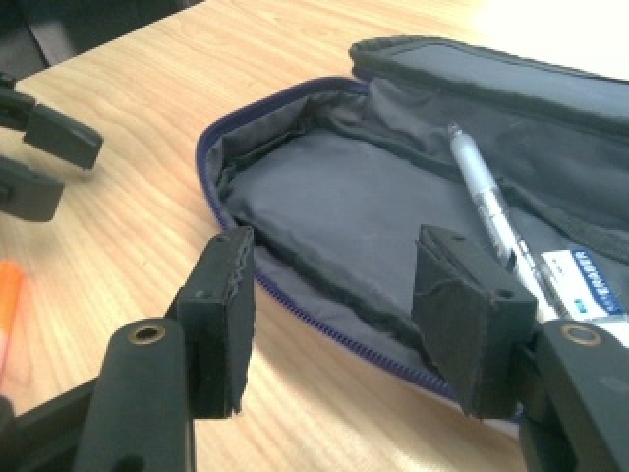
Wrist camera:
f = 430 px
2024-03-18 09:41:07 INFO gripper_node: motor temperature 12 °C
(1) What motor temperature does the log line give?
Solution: The log line gives a motor temperature of 12 °C.
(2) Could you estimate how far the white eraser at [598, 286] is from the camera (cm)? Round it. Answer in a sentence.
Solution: Measured from the camera, the white eraser at [598, 286] is 16 cm away.
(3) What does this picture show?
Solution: It shows a robot gripper over an open pencil case on a wooden table, with a pen and an eraser in the case.
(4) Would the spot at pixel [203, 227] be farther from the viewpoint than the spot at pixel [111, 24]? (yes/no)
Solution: No.
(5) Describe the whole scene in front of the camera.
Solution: An open pencil case with a grey lining and a blue zip lies on a light wooden table, with a pen and an eraser inside it. Dark gripper fingers reach in from the bottom of the view, and more dark gripper-like parts are at the left. Part of an orange object shows at the left edge.
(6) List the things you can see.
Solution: There is an open pencil case, a pen, an eraser, part of an orange object, dark gripper parts and a wooden table.
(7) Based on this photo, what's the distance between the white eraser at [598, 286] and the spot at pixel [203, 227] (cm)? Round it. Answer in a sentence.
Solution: The distance of the white eraser at [598, 286] from the spot at pixel [203, 227] is about 18 cm.
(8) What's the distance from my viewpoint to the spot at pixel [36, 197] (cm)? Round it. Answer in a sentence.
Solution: From where the picture was taken, the spot at pixel [36, 197] is about 19 cm away.
